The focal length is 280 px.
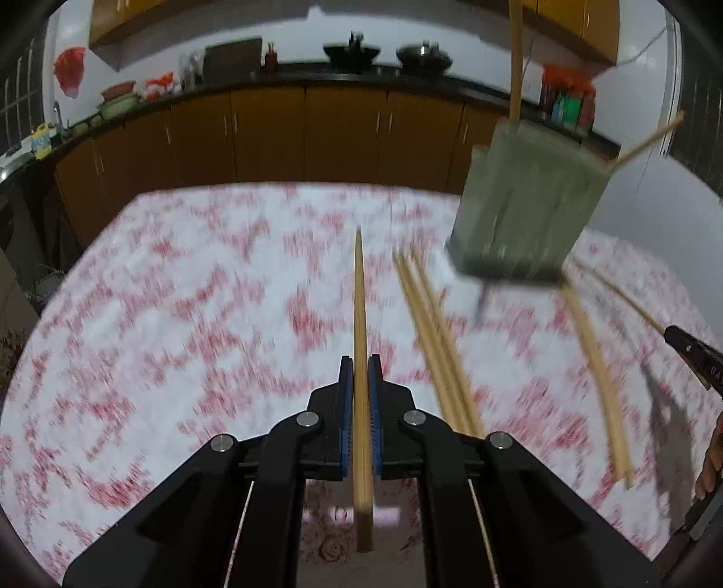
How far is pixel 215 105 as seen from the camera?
1.002 metres

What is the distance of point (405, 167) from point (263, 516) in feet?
4.795

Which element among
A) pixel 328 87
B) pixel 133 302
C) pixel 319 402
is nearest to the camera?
pixel 319 402

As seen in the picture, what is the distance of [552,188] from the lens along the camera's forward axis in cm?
17.6

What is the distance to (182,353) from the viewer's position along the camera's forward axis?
0.537 ft

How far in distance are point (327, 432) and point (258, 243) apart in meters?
0.218

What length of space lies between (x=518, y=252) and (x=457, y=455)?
220 millimetres

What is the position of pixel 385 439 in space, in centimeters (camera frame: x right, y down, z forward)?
(0.7, 4.3, 7.5)

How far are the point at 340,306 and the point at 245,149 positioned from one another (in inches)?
53.54

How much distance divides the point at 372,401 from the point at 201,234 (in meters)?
0.263

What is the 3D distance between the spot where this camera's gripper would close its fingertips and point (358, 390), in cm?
2.1

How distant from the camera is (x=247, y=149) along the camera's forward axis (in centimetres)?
119.7

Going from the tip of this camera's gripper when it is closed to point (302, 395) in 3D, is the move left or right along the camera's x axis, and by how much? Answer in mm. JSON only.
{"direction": "left", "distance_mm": 35}

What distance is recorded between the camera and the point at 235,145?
3.854 ft

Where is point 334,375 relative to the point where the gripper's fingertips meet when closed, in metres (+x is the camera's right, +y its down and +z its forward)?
(-0.016, 0.016, 0.038)

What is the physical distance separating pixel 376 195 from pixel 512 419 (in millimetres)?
296

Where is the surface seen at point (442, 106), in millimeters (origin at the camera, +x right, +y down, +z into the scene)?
(385, -888, 1063)

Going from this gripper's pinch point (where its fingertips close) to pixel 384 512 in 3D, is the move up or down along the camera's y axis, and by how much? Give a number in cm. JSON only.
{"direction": "down", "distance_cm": 7.8}

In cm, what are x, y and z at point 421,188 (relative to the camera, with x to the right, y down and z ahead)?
(32.4, -56.3, 139.4)

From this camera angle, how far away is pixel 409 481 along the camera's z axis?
0.125m

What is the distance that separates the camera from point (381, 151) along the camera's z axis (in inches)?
48.96

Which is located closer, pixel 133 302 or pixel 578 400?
pixel 578 400

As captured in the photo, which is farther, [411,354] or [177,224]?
[177,224]

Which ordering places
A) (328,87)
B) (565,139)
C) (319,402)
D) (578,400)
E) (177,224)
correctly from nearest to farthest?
(319,402) → (578,400) → (177,224) → (328,87) → (565,139)

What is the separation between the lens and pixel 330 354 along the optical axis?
17.9 cm

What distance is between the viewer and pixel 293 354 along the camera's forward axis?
176 millimetres

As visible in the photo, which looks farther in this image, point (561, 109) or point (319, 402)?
point (561, 109)
